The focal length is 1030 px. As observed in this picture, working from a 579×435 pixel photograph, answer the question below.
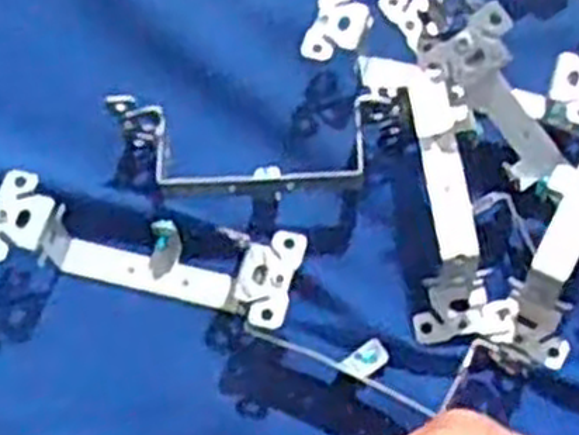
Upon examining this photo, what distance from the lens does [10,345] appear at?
36.4cm

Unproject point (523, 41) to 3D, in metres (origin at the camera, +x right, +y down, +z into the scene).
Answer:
(0.088, -0.066, 0.382)

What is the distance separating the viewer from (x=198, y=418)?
0.35 meters

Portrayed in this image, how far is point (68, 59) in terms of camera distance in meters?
0.41

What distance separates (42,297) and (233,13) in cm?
13.1

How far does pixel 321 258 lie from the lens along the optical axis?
361 millimetres

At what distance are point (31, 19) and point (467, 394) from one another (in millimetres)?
227

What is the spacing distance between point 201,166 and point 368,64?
0.242 feet

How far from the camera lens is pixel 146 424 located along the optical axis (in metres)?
0.35

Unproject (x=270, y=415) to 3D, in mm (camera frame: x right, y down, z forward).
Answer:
(-6, 66, 343)

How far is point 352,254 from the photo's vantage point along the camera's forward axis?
36.1 cm

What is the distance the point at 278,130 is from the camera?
1.257 feet

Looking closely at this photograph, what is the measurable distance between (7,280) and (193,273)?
65 millimetres

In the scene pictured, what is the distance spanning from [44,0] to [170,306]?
14.3cm

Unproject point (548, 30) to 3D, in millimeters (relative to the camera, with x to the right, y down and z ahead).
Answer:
(98, -71, 383)

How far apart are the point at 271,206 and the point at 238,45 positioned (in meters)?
0.07

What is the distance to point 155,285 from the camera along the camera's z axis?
0.37m

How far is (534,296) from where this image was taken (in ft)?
1.12
